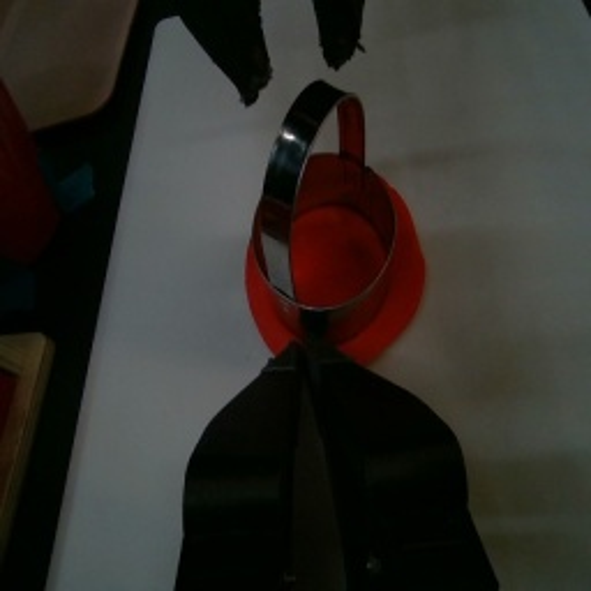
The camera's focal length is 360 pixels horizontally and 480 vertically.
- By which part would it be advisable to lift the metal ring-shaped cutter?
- By its arched handle
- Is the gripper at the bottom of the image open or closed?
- Closed or nearly closed
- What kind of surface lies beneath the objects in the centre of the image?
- The objects rest on a flat, white, board-like surface.
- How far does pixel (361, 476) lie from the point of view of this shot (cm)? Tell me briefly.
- Pixel (361, 476) sits about 7.7cm away.
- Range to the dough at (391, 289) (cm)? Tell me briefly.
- The camera is 14.9cm from the dough at (391, 289).
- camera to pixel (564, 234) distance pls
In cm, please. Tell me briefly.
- The camera is 15.3cm from pixel (564, 234).
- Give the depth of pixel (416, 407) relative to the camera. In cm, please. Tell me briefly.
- The depth is 8.6cm.
